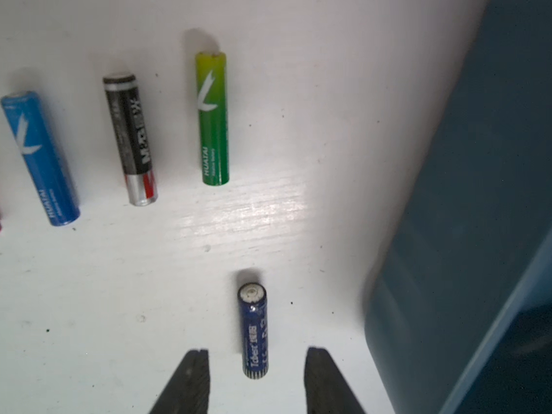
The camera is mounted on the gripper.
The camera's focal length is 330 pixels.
The gripper needs to line up with the dark blue battery at (253,301); what side-to-side move does that take? (in centimeters)
Answer: Left 0.4 centimeters.
How far does the hand need to go straight ahead to be even with the blue-printed battery at (22,106)? (in centimeters)
Answer: 3.6 centimeters.
Is the gripper currently to the right of the blue-printed battery at (22,106), so that it must move left? True or false?
Answer: True.
What distance along the pointing axis separates the jaws from the dark blue battery at (253,301)? (in centimeters)
Answer: 4.3 centimeters.
